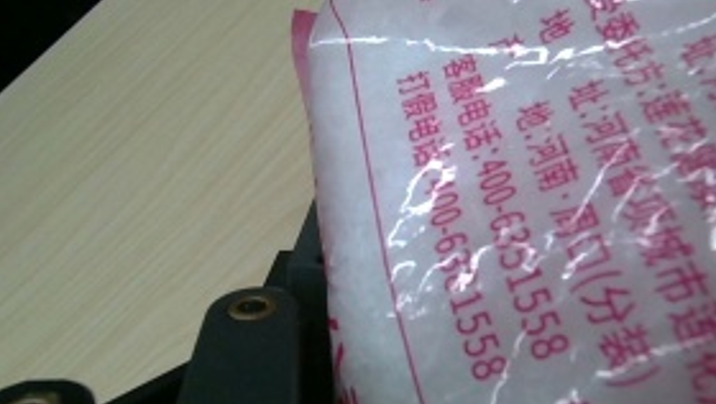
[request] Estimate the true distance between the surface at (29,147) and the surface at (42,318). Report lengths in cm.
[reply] About 15.3 cm, straight-line.
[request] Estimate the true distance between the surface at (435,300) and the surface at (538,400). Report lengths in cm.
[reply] About 1.8 cm, straight-line.
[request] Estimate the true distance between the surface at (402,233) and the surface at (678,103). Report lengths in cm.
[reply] About 4.2 cm, straight-line.
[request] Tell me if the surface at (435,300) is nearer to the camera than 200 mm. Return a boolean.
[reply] True
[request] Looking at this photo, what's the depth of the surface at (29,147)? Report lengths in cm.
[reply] The depth is 37.6 cm.
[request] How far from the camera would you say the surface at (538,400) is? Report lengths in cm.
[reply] The depth is 6.2 cm.
